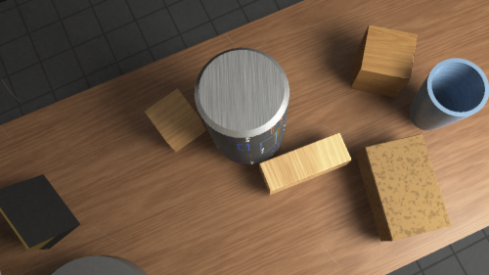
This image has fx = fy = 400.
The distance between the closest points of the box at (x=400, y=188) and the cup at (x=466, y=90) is 15 millimetres.
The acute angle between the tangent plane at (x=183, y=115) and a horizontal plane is 0 deg.
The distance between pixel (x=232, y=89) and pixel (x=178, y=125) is 92 millimetres.
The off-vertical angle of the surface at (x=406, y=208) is 90 deg.
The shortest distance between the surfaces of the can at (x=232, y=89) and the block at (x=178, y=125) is 6 millimetres.
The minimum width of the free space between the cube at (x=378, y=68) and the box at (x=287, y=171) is 58 millimetres.
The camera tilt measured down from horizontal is 74 deg.
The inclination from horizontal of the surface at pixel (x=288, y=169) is 0 deg.
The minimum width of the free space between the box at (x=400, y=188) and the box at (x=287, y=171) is 12 millimetres.
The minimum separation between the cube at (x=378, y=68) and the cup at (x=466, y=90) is 12 millimetres.
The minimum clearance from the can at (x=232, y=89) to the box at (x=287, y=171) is 5 millimetres.
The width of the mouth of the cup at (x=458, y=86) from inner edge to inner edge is 46 millimetres.
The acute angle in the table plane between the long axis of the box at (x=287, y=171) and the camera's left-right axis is 21 deg.
